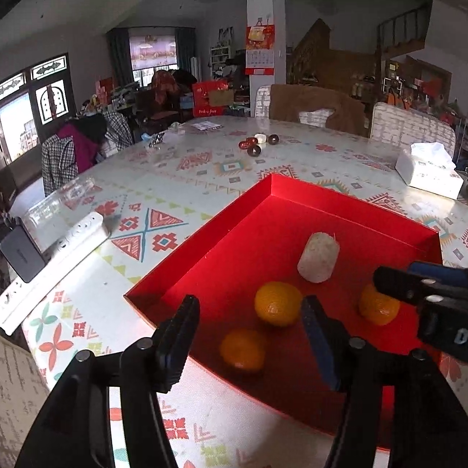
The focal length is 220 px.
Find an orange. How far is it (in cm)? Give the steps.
Location: (277, 301)
Edge pixels: (273, 325), (281, 282)
Apparent span = √((281 - 273)² + (325 - 282)²) = 44 px
True span ≈ 3.1 cm
Depth = focal length · true span / apparent span = 220 · 3.1 / 44 = 15.5 cm
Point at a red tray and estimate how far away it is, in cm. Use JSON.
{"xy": [253, 244], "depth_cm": 23.6}
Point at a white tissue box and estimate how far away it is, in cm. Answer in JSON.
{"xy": [420, 173], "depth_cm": 31.6}
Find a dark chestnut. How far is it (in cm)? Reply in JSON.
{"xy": [253, 150], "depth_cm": 41.8}
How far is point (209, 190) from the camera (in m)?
0.331
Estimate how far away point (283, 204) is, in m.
0.289
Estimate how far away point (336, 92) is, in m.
0.708
